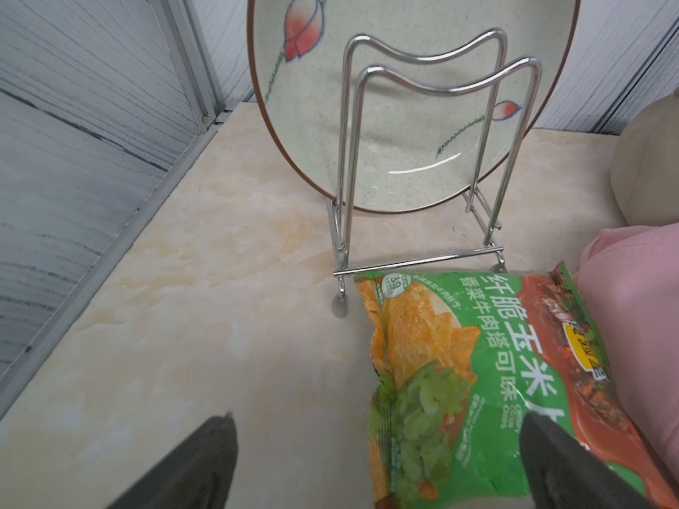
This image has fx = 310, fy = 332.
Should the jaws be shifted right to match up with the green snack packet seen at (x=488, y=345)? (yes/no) Yes.
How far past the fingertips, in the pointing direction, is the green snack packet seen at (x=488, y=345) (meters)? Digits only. 0.050
